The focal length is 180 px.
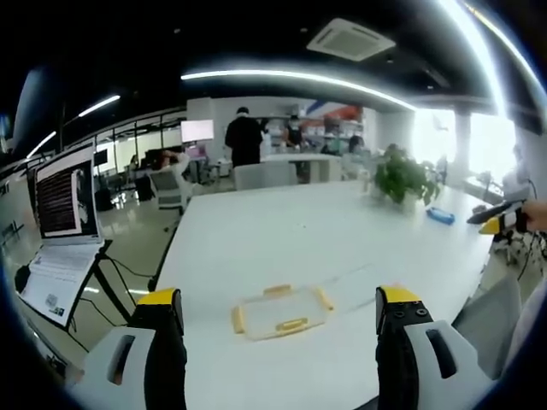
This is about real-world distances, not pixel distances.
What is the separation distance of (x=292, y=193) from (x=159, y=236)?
7.326 feet

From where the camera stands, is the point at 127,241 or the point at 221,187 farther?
the point at 221,187

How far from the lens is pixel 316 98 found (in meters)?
4.691

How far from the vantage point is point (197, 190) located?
230.1 cm

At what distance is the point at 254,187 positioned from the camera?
4.003 feet

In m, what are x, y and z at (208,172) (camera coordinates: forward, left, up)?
(4.360, 1.793, 0.824)

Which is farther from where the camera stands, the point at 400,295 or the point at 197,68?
the point at 197,68

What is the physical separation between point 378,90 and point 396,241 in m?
4.777

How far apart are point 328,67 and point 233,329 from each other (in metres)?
4.314

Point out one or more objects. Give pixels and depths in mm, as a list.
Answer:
- lid (280,311): 332 mm

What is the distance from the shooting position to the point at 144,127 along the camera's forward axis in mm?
4128

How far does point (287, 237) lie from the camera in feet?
2.045

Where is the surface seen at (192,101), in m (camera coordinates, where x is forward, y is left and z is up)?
(4.147, 2.468, 2.972)

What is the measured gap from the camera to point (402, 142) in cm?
439.1

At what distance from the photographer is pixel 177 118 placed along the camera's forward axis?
4.409 m

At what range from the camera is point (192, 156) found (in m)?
2.753

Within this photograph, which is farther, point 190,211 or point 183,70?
point 183,70

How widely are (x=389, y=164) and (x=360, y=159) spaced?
1395 millimetres
